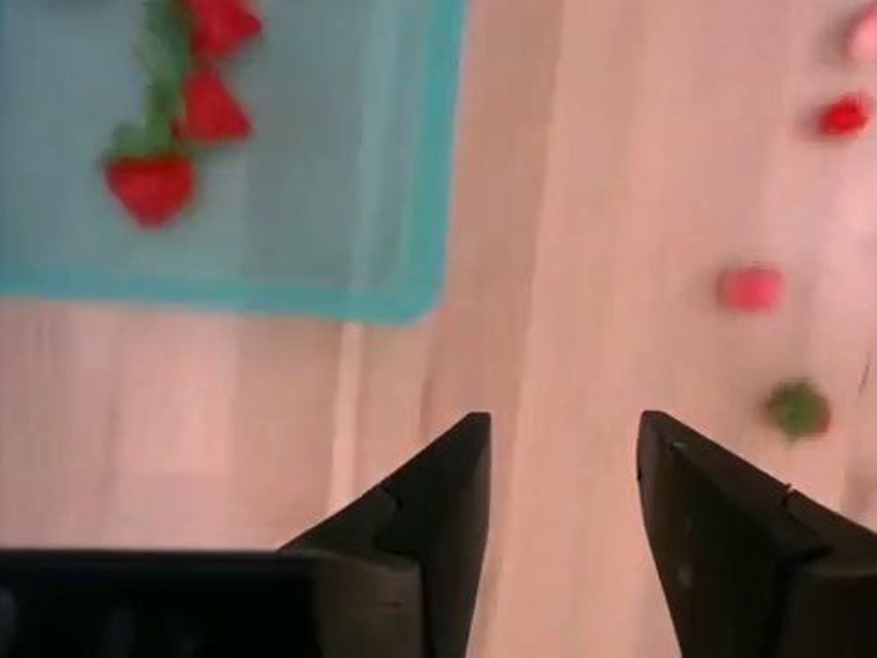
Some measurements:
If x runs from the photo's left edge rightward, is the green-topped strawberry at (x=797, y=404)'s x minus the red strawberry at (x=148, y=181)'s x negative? No
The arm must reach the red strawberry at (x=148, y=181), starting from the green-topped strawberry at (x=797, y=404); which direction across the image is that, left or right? Left
